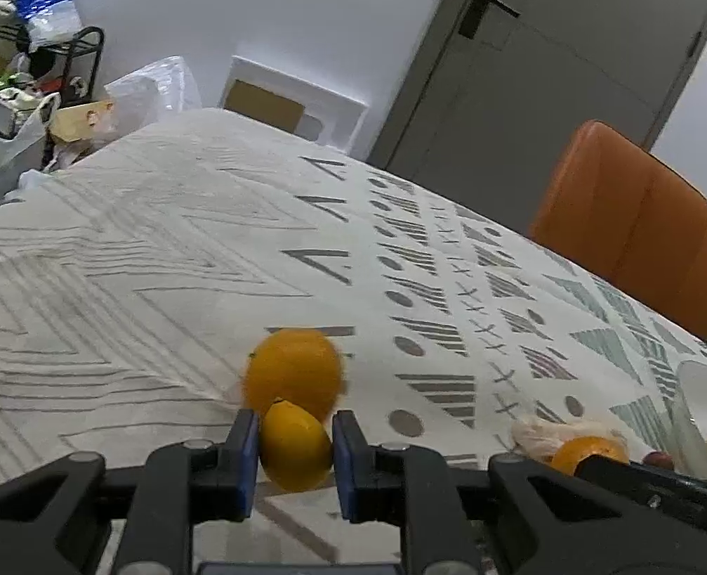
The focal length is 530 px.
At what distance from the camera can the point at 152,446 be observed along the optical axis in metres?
0.168

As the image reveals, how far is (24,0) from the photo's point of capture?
1.225 metres

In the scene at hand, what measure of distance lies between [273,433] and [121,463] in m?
0.064

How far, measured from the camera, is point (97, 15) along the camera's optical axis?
1472mm

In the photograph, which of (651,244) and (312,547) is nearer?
(312,547)

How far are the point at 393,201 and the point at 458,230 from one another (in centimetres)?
6.6

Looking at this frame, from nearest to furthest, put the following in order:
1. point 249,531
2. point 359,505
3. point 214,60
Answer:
point 359,505 < point 249,531 < point 214,60

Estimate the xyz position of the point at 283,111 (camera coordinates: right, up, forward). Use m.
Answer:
(-0.218, 0.568, 1.610)

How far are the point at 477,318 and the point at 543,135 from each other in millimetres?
1513

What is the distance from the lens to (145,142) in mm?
357

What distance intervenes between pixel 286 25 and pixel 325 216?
1.389 metres

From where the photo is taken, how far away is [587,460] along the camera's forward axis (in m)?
0.182

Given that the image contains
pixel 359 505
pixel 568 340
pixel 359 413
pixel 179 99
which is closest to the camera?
pixel 359 505

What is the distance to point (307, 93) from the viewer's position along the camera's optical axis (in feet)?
5.222

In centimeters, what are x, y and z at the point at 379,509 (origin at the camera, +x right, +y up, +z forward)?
(0.6, -4.4, 9.9)

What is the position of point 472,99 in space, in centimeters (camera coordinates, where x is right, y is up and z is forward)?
(39.7, 60.8, 159.7)

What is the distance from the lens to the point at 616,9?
1.393 meters

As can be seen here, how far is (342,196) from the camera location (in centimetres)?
41.7

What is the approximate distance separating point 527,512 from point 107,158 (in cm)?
33.1

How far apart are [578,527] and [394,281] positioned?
0.269 metres

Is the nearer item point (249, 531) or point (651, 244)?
point (249, 531)

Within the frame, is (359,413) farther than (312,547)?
Yes

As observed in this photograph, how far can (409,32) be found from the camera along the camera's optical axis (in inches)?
59.23
